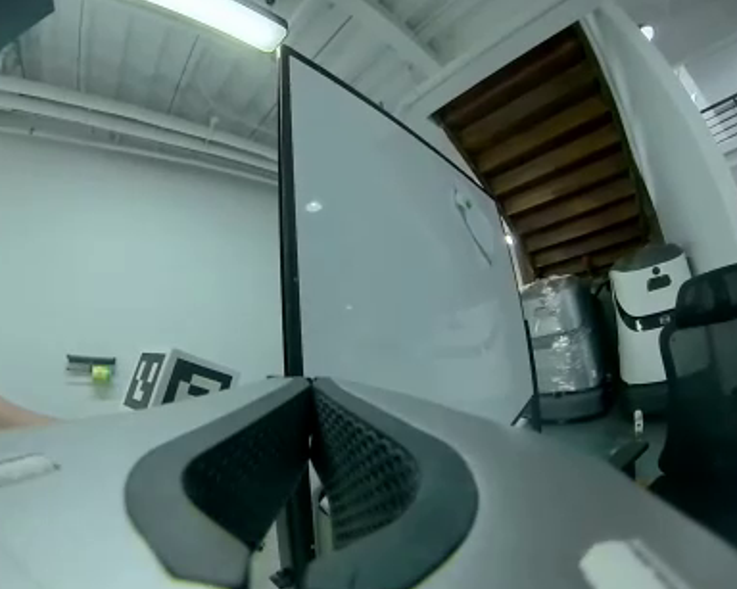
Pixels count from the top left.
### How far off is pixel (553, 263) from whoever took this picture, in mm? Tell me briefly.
Looking through the camera, pixel (553, 263) is about 2823 millimetres away.

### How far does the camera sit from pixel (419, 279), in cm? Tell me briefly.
From where the picture was taken, pixel (419, 279) is about 58 centimetres away.

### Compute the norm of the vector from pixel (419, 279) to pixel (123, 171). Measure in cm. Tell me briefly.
The segment joining pixel (419, 279) and pixel (123, 171) has a length of 236 centimetres.

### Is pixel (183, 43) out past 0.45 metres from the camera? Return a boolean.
True

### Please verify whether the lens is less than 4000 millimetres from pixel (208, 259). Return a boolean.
True

